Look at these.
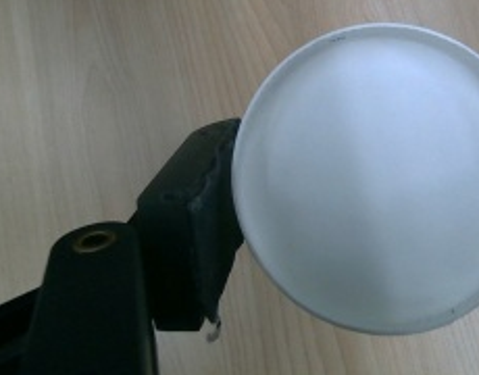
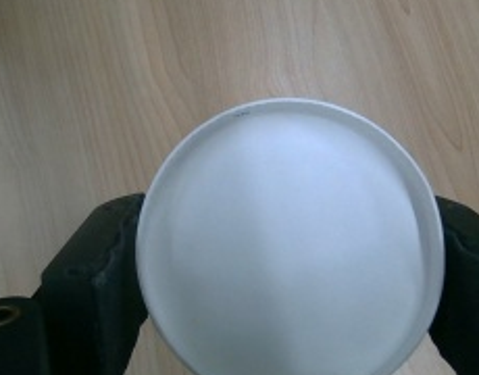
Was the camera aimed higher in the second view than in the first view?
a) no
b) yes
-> b)
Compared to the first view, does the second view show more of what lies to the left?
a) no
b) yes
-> a)
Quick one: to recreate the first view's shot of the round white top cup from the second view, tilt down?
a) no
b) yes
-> b)
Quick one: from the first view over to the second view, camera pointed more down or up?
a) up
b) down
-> a)
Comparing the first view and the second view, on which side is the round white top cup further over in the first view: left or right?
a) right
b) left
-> a)
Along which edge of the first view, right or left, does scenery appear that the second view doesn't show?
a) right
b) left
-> b)
